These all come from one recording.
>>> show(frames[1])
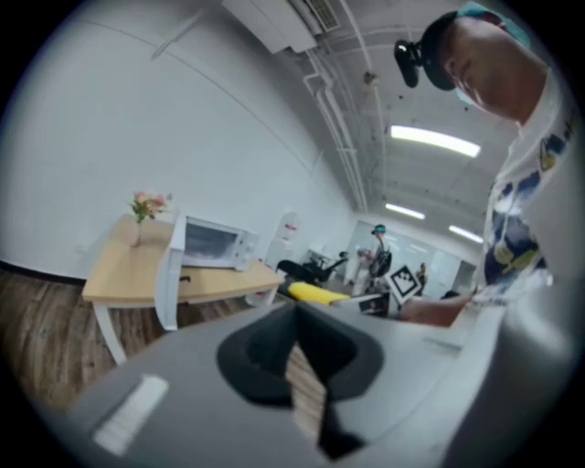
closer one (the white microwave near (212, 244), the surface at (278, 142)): the white microwave near (212, 244)
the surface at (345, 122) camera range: 2.1 m
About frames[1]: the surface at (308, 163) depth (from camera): 2.4 m
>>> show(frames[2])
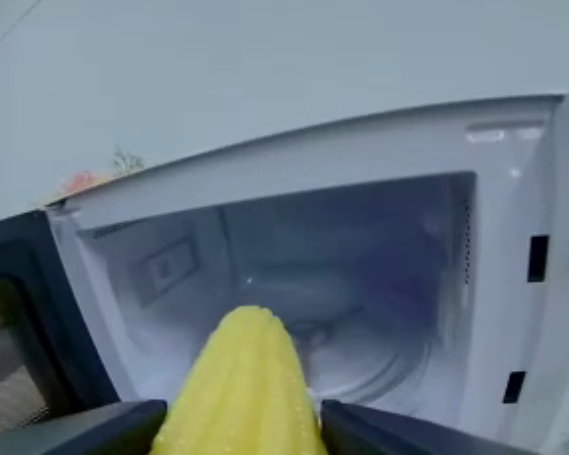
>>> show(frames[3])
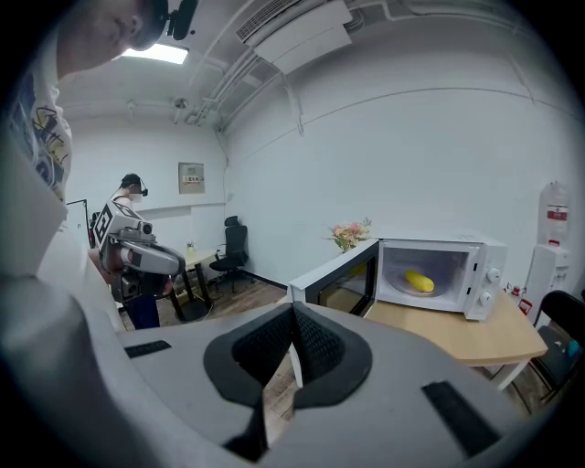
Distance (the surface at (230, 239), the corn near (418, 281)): 2.4 m
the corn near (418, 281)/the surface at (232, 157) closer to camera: the corn near (418, 281)
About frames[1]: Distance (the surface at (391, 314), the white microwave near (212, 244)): 0.8 m
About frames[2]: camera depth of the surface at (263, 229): 0.5 m
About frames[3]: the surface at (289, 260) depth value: 1.8 m
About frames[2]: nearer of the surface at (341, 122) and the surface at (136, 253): the surface at (341, 122)
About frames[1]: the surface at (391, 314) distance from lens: 0.2 m
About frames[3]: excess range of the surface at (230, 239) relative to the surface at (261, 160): 0.4 m
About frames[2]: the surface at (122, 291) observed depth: 0.3 m
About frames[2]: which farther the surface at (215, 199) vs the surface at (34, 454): the surface at (215, 199)
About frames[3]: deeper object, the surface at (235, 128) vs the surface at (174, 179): the surface at (235, 128)
